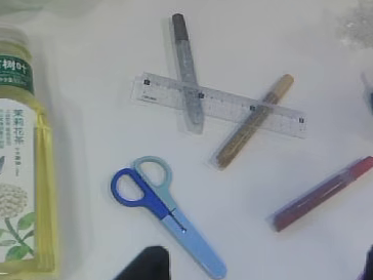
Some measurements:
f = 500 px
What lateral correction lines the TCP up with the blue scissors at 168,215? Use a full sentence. The sideways correction needed to align the end effector with the blue scissors at 168,215 is 7.9 centimeters to the left.
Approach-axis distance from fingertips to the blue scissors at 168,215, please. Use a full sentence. Projected onto the approach axis, the distance from the fingertips to the blue scissors at 168,215 comes to 26.7 centimeters.
